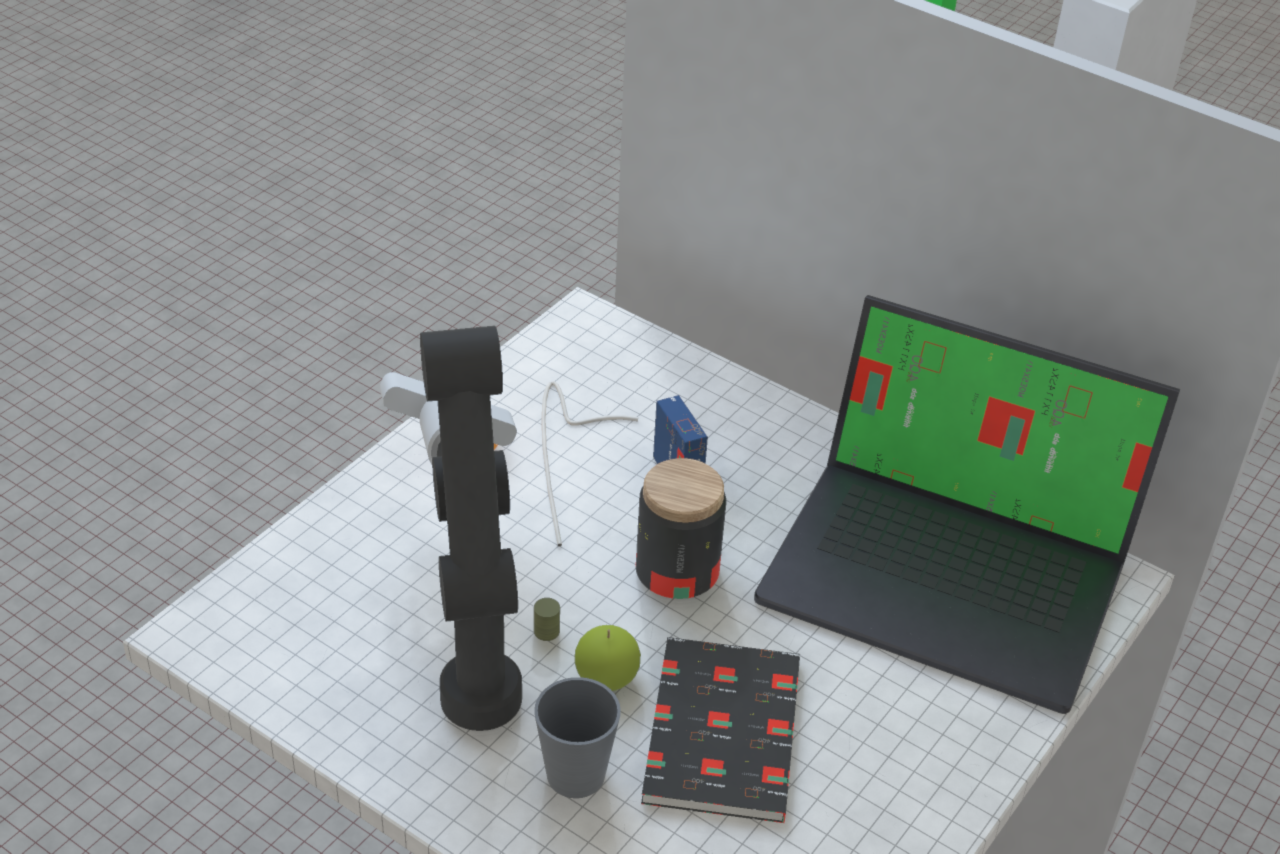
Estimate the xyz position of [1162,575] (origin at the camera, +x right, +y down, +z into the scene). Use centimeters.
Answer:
(55.5, 15.8, 193.8)

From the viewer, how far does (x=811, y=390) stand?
2264 millimetres

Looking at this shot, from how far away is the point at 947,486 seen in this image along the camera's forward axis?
198.1 cm

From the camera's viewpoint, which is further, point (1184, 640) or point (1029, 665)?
point (1184, 640)

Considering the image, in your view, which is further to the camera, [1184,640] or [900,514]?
[1184,640]

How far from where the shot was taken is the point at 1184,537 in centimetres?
203.3

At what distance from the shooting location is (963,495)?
1.977 meters

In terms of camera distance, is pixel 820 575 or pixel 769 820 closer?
pixel 769 820

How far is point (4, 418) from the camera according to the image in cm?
340.2

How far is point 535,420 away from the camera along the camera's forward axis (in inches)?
82.02

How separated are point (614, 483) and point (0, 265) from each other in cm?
219.7

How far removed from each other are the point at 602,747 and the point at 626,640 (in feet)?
0.496

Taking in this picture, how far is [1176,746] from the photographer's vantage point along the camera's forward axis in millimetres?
2932

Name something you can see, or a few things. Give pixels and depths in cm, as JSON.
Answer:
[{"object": "laptop", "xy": [973, 503], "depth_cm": 197.6}, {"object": "cylinder", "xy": [546, 619], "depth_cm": 181.4}]

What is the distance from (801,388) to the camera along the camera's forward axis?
227.3cm

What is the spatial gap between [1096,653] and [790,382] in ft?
1.913

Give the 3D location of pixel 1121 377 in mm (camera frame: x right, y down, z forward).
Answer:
(490, -50, 1857)

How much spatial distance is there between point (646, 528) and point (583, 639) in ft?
0.449
